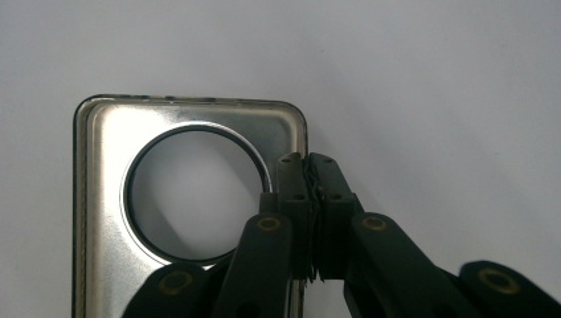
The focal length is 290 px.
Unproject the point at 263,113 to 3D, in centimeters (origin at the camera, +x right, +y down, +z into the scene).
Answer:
(-0.6, -1.8, 11.2)

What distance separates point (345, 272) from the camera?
76mm

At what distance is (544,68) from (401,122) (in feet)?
0.297

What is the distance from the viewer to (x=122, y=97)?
0.378 feet

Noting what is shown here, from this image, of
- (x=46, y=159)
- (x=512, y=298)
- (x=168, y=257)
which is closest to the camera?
(x=512, y=298)

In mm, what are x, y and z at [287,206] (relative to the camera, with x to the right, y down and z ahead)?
(2, 13, 76)

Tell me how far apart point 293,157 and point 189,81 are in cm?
6.5

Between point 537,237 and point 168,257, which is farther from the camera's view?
point 537,237

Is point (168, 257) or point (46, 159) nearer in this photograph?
point (168, 257)

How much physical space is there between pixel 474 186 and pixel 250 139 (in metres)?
0.114

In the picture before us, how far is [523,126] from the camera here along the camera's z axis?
15.0cm

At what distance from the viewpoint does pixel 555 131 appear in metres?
0.151

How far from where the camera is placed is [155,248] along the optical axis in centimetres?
10.0

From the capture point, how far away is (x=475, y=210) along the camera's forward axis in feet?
0.460

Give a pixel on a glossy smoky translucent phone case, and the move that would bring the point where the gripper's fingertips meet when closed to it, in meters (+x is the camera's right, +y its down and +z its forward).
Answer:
(99, 219), offset (-0.070, 0.014, -0.015)

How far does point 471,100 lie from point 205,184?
141 mm

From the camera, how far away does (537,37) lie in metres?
0.158

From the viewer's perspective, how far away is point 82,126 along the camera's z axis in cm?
10.4
